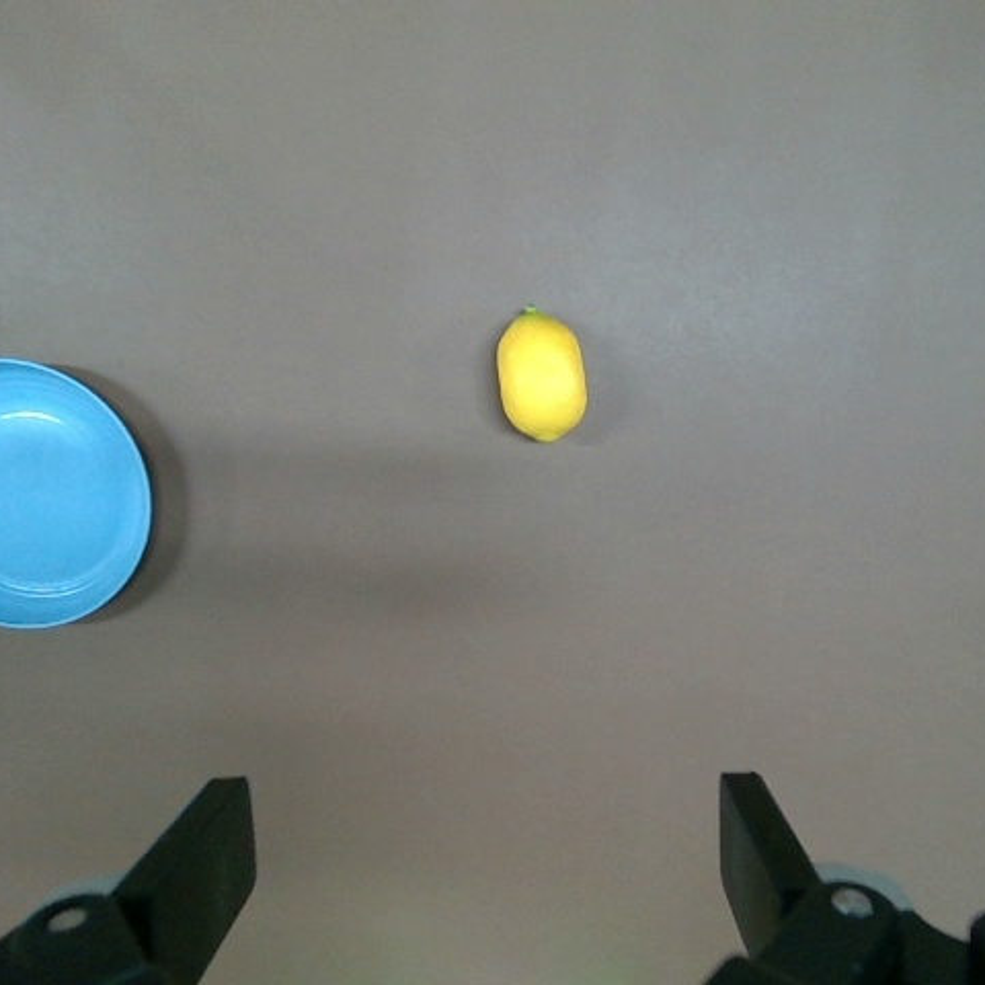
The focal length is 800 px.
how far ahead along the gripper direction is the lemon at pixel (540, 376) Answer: 0.379 meters
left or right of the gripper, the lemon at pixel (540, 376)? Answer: right
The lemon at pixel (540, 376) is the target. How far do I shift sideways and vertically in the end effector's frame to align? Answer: 0.015 meters to the right; 0.096 meters up
